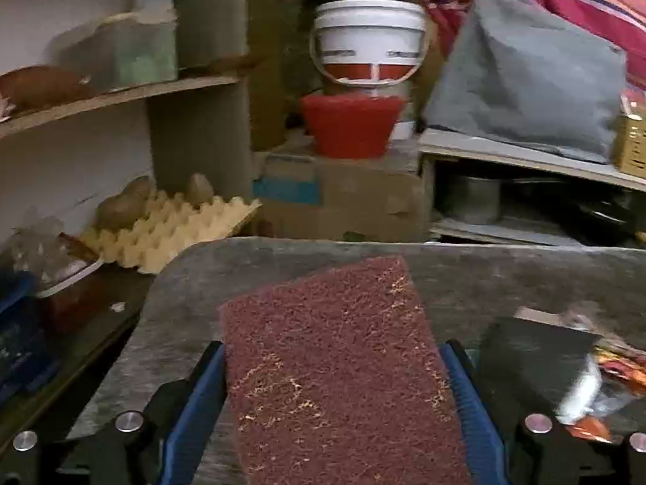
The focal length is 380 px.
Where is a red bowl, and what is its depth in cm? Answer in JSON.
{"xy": [351, 127], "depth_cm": 72.9}
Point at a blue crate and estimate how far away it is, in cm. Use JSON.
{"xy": [14, 353], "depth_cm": 30.0}
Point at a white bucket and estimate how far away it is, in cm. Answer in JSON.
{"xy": [371, 46], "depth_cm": 82.1}
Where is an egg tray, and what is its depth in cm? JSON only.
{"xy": [172, 225], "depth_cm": 65.9}
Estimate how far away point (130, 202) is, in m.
0.640
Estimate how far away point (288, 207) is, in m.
0.772
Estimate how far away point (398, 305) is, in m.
0.110
